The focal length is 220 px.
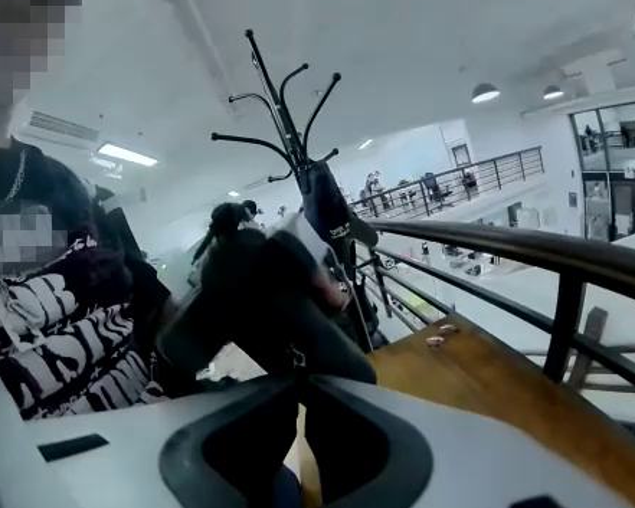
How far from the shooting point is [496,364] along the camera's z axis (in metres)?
0.396

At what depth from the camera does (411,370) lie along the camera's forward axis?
19.45 inches

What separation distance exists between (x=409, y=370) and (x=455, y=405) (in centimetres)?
15.3

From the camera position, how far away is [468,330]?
53.9 cm

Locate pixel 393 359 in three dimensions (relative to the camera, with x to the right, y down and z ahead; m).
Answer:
(0.218, 0.292, 0.559)

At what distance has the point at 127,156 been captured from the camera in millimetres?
2327

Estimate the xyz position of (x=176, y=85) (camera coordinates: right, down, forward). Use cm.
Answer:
(-188.1, -237.1, 225.8)

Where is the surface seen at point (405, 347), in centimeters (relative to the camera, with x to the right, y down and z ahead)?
(26.0, 27.0, 58.4)

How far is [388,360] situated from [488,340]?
281mm

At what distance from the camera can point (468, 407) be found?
33.3cm

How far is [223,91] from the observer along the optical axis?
2909mm

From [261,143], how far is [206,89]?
343.2 centimetres

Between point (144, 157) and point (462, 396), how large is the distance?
13.746 ft

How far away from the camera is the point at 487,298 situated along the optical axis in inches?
22.32

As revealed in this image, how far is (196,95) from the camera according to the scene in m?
2.678

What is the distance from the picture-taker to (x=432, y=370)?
467mm
